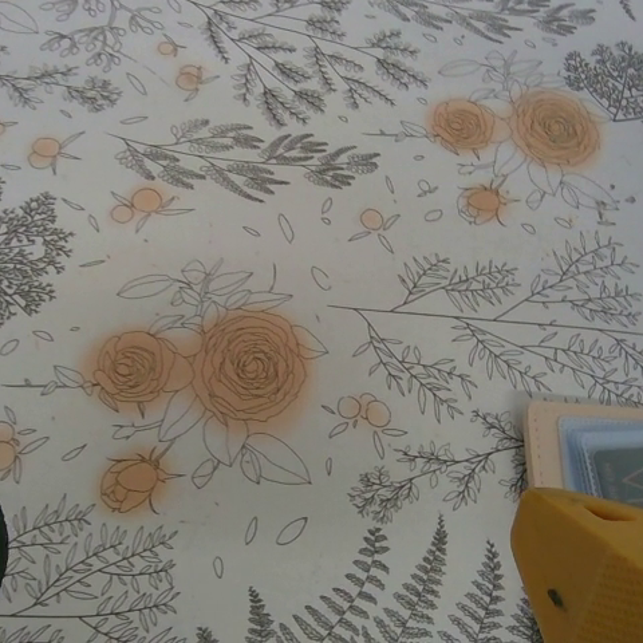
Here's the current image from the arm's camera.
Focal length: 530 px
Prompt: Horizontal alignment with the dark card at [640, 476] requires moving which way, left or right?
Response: right

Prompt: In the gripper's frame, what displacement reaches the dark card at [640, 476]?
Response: right: 130 mm; down: 51 mm; forward: 69 mm

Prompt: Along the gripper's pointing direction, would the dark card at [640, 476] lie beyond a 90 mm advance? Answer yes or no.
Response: no

